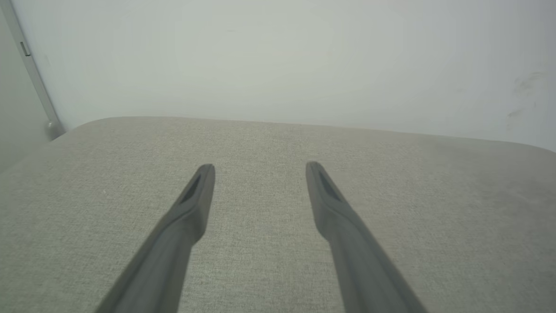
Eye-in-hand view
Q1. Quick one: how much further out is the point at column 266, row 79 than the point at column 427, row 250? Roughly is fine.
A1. 393 millimetres

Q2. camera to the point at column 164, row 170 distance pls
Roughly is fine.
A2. 319 millimetres

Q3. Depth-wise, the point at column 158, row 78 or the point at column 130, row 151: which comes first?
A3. the point at column 130, row 151

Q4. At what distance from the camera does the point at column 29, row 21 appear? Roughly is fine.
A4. 547 millimetres

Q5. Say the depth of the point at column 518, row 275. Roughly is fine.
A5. 229 millimetres

